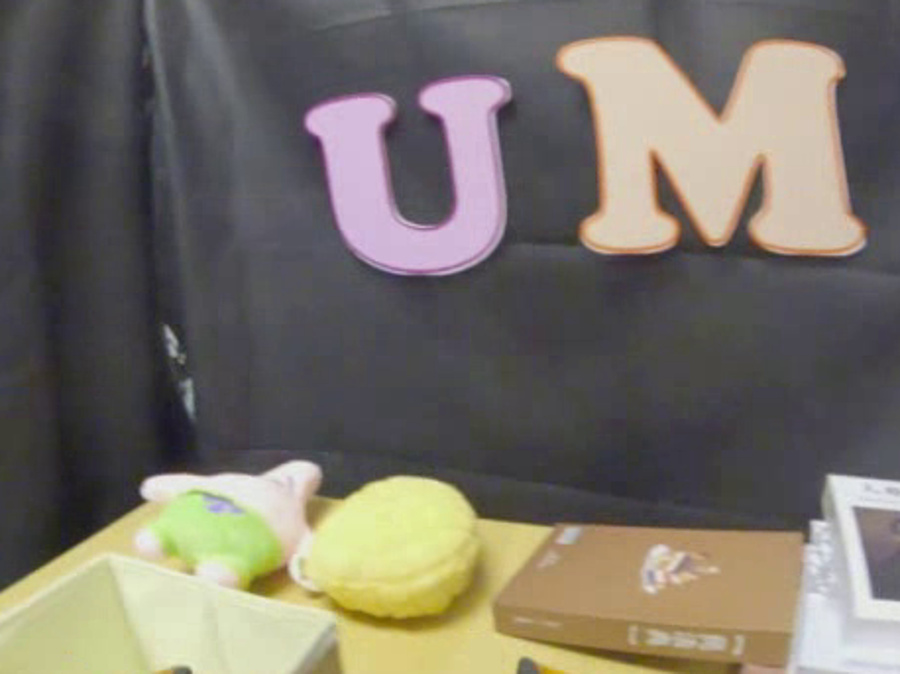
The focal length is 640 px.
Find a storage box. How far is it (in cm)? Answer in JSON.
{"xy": [130, 621], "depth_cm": 44.0}
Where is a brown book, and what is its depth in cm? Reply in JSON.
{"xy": [671, 592], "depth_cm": 47.3}
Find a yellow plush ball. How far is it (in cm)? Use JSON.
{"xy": [392, 547], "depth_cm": 55.9}
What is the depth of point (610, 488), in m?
0.821
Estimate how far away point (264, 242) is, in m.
0.966
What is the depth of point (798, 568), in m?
0.440
